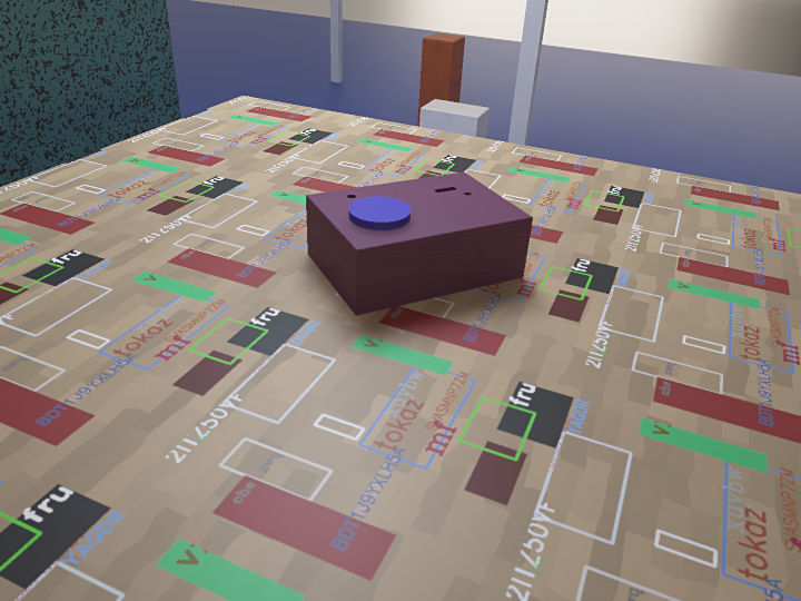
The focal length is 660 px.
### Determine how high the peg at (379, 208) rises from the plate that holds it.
about 0.6 cm

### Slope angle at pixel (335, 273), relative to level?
about 90 deg

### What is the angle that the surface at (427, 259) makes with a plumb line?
about 0 deg

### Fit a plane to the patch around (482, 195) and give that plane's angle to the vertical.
about 90 deg

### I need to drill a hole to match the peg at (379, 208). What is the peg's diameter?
about 4.3 cm

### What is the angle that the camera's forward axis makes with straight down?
about 58 deg

